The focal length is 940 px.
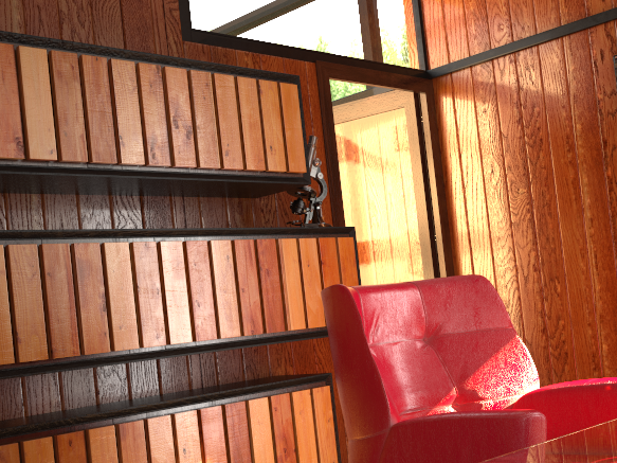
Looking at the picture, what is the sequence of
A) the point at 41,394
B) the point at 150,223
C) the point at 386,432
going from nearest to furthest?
the point at 386,432, the point at 41,394, the point at 150,223

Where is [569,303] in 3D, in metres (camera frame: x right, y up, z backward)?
(1.09, -0.30, -3.85)

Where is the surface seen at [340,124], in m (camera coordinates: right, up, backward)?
(0.16, 0.52, -4.64)

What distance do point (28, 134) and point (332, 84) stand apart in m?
25.6

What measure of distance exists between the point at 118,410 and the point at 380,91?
94.9 inches

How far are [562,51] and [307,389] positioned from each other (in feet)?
5.91

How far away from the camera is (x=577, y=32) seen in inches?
150

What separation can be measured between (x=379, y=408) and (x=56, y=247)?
3.54ft

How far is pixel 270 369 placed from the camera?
11.4 ft

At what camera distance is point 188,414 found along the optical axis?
2.82m

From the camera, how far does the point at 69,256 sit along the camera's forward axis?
2634 mm

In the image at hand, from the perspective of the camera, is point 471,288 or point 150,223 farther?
point 150,223

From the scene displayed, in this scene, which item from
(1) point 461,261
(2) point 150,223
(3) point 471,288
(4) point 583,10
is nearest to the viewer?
(3) point 471,288

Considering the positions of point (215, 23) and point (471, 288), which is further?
point (215, 23)

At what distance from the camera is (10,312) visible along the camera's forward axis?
2525 millimetres

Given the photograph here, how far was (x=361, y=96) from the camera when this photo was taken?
4680 millimetres

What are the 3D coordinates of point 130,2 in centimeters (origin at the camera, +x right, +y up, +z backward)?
(-60, 78, -329)

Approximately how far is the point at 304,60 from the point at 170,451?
1757mm

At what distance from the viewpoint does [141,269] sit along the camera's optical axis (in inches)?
110

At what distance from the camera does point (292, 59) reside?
3.78 m

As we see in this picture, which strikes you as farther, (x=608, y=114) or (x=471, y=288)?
(x=608, y=114)

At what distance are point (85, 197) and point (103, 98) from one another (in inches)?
16.1

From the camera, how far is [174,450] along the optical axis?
2.77 metres
